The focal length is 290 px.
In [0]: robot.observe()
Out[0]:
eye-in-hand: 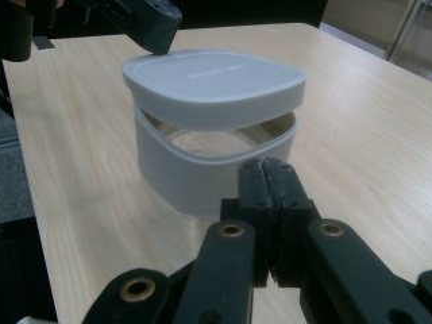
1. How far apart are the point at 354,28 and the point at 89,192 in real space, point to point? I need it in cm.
191.8
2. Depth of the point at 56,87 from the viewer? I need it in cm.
35.7
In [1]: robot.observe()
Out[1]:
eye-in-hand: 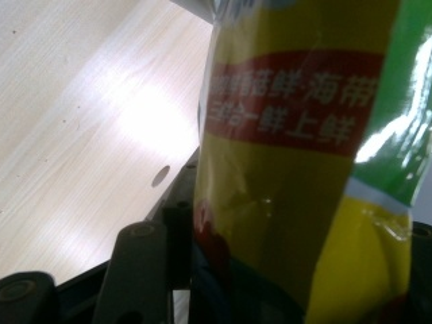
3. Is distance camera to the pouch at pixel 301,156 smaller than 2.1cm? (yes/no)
No.
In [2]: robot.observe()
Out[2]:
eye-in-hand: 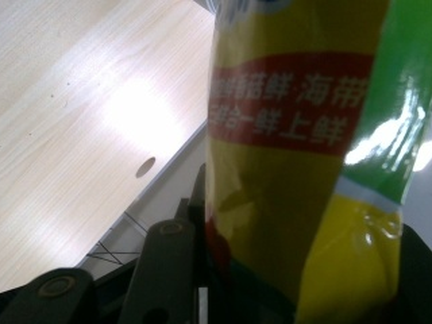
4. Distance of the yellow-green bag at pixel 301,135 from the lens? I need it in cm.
5.5
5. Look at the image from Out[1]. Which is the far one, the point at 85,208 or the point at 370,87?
point at 85,208
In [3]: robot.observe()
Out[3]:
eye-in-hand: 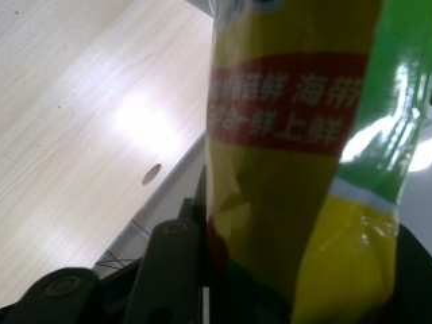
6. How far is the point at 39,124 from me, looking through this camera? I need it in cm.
27.4
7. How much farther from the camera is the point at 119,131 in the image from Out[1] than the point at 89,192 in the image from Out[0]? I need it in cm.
12.8
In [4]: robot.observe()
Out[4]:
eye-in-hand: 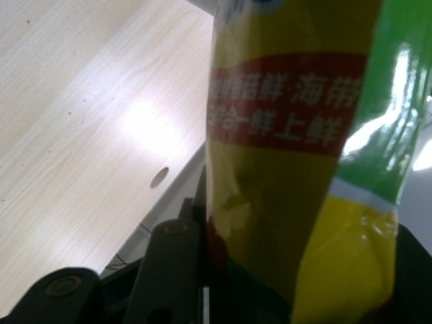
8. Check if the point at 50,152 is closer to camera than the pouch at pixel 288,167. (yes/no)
No.
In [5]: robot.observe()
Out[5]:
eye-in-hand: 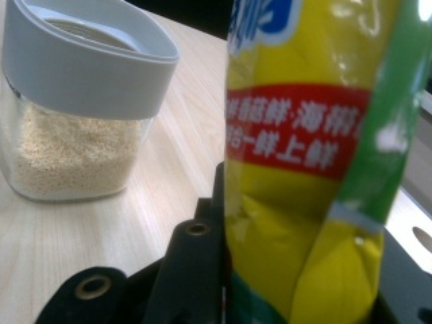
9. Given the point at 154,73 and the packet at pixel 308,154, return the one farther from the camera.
point at 154,73
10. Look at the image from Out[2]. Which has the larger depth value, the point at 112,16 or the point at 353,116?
point at 112,16
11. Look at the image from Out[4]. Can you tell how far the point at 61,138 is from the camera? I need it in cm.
29.7
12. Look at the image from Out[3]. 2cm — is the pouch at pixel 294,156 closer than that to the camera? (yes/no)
No.
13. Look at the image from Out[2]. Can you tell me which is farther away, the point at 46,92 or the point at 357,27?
point at 46,92
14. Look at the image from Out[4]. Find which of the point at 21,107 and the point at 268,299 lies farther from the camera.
point at 21,107
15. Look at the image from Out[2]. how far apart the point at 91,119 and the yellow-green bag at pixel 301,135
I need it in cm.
33.9
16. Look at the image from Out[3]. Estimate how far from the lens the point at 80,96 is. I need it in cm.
29.2
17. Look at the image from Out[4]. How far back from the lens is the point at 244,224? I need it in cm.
6.1
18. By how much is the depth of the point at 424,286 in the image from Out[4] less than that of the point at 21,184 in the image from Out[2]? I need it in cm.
27.7
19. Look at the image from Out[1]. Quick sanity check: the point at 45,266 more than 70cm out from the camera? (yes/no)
No.
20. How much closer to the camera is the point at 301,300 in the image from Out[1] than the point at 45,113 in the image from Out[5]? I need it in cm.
9.4
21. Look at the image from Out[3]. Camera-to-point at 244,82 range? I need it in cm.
6.2
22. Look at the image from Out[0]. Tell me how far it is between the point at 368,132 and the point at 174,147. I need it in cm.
29.3
